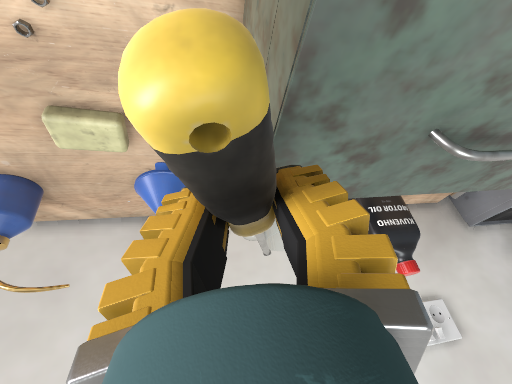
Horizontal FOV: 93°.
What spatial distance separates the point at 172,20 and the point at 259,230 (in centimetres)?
9.5

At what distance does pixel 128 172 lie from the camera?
17.26 inches

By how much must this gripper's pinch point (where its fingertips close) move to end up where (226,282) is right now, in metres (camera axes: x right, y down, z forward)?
(-0.061, 0.190, 0.417)

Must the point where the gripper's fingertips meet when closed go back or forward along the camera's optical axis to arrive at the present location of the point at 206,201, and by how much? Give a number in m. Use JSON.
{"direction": "back", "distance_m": 0.038}

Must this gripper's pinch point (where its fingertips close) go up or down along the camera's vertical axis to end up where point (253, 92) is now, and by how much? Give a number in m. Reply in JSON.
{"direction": "up", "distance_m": 0.030}

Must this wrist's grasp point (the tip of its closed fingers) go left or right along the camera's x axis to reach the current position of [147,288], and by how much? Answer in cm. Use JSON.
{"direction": "left", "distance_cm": 2.7}

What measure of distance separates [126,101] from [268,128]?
0.03 meters

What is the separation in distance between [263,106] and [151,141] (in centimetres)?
2.5

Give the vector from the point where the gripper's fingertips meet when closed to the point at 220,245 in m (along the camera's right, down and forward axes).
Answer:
(-0.012, 0.013, -0.010)

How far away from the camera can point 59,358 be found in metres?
0.42

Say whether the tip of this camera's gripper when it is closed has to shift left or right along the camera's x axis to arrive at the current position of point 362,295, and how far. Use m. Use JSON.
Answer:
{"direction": "right", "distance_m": 0.028}

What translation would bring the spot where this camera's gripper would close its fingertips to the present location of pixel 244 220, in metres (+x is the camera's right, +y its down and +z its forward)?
(-0.001, 0.002, -0.015)

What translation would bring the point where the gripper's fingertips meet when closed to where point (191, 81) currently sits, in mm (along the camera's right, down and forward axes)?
(-7, -30, -76)

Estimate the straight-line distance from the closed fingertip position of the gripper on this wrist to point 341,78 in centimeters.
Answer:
9.3

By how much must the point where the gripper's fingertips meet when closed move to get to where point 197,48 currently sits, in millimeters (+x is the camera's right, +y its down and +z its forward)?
(-7, -36, -75)

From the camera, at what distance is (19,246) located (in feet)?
1.64

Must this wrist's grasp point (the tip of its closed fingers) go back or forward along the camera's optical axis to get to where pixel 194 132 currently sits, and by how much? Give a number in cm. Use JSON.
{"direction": "back", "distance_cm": 6.2}

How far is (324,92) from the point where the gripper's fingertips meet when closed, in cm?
8.7

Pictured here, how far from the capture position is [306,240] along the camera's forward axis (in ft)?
0.25

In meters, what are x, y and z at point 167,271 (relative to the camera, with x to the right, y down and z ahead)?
(-0.027, 0.024, 0.074)
